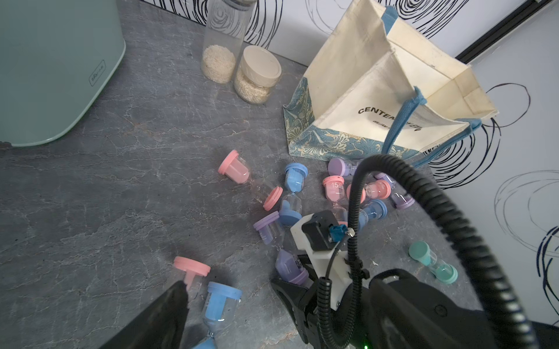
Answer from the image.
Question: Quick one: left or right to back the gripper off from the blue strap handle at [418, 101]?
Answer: Left

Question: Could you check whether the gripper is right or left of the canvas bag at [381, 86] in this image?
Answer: Left

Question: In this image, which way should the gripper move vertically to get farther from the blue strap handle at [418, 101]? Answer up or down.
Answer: Down

